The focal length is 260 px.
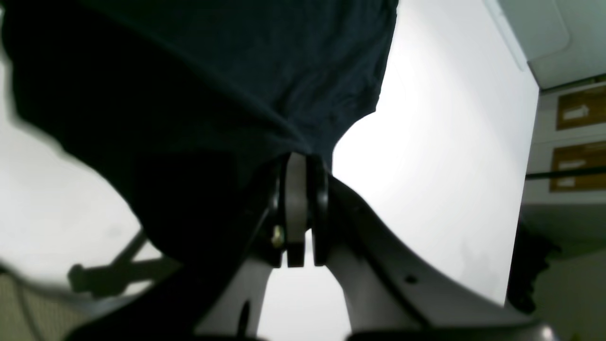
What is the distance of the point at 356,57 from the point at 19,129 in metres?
0.273

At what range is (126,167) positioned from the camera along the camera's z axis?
0.172 meters

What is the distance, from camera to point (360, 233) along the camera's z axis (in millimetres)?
67

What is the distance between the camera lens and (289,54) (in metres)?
0.237

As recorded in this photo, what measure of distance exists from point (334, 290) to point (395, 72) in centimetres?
26.6

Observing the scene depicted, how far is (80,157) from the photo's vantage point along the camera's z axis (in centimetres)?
16.3

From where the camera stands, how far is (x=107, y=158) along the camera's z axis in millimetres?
168

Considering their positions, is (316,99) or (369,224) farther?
(316,99)

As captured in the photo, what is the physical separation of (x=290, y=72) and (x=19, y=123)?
0.188 metres

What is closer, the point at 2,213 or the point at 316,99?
the point at 2,213

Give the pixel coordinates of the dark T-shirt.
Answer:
(213, 71)

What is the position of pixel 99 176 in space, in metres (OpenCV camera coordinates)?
(-0.134, 0.004, 0.168)

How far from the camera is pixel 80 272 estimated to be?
0.161 metres

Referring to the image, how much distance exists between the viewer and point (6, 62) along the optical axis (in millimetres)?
144

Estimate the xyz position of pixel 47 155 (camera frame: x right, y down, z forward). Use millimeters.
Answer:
(-156, -9, 156)

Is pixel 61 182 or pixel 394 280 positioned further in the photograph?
pixel 61 182

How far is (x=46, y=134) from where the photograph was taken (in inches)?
6.09
